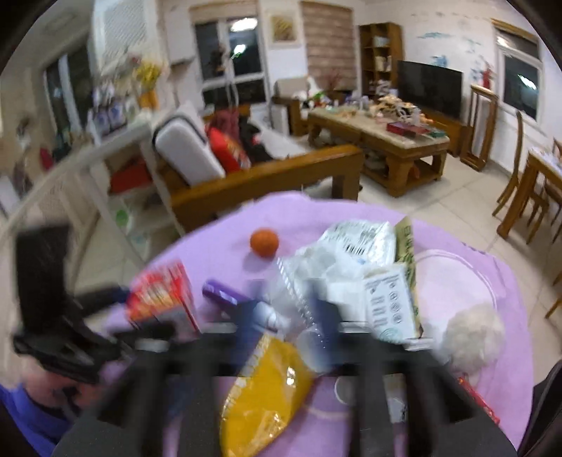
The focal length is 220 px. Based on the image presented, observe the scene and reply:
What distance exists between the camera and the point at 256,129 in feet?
5.01

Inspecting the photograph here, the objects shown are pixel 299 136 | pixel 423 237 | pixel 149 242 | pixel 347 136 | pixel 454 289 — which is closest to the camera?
pixel 454 289

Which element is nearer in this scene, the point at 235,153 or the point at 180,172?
the point at 180,172

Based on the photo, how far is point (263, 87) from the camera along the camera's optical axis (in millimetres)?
2945

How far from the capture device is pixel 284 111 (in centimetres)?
274.3

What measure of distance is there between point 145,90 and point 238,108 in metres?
1.56

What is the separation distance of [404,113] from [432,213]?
103.0 cm

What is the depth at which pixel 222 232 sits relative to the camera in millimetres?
379

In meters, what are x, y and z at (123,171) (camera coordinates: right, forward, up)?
(-0.825, 0.885, 0.336)

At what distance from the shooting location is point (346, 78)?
3209mm

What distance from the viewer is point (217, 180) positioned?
0.88 m

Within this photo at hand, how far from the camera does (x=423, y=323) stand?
0.22m

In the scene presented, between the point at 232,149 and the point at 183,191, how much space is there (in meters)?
0.34

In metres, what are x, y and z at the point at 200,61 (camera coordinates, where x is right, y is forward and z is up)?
(-1.192, 2.288, 2.574)

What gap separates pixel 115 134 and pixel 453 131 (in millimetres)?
3587

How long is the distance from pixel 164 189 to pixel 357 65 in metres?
4.29

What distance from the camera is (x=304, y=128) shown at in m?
2.71

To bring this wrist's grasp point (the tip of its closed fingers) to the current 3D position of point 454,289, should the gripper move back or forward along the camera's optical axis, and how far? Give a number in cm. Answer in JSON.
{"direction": "forward", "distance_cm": 10.4}

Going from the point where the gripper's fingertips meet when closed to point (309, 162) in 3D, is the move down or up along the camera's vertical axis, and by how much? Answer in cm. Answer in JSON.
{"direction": "up", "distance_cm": 34.1}

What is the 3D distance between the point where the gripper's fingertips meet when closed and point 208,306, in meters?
0.18

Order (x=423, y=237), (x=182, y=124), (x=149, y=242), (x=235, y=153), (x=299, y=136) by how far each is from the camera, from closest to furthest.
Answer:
(x=423, y=237), (x=182, y=124), (x=235, y=153), (x=149, y=242), (x=299, y=136)

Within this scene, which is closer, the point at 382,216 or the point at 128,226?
the point at 382,216

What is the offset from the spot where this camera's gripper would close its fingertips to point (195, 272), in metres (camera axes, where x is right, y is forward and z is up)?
(-0.133, 0.187, -0.020)

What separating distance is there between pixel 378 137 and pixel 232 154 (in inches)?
47.03

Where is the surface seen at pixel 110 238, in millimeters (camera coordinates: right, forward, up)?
(-1674, 1656, -22)

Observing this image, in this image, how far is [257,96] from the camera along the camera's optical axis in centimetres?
301.5

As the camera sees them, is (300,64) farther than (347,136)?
Yes
